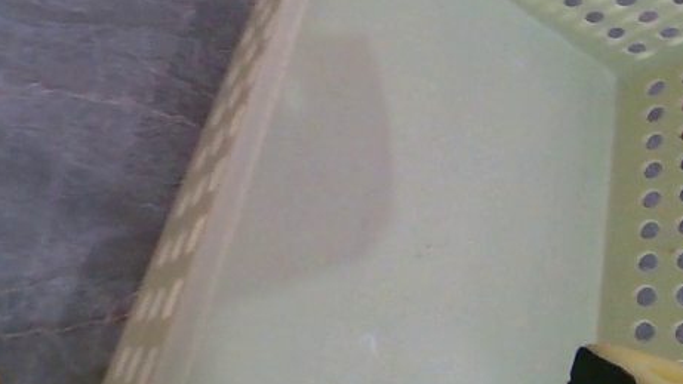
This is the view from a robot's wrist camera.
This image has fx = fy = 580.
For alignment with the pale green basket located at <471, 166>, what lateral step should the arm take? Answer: 79 mm right or so.
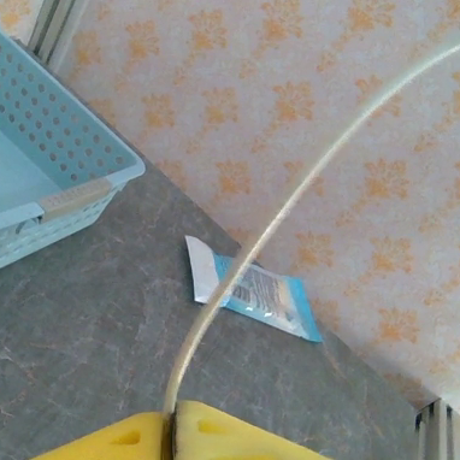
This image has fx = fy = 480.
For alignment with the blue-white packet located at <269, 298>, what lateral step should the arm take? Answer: 104 mm right or so.
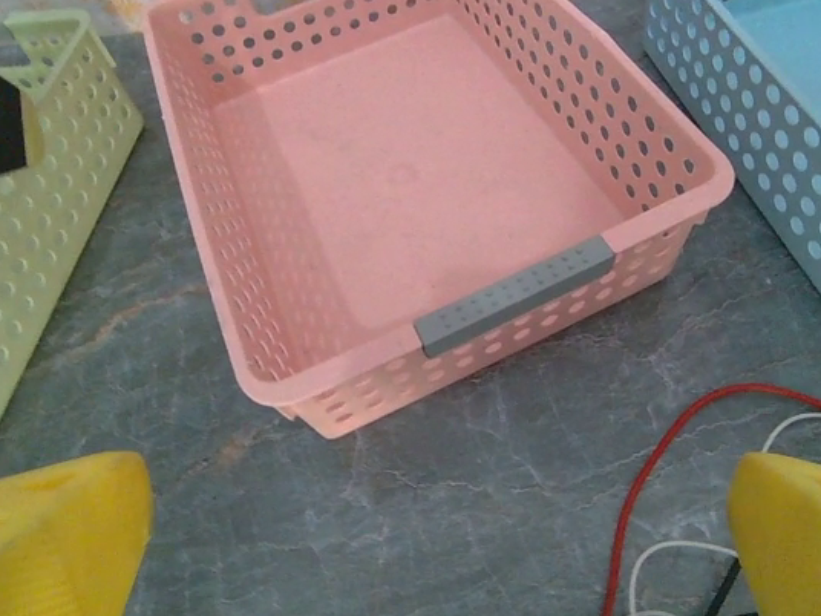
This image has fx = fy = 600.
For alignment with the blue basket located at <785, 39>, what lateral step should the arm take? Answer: 227 mm right or so.
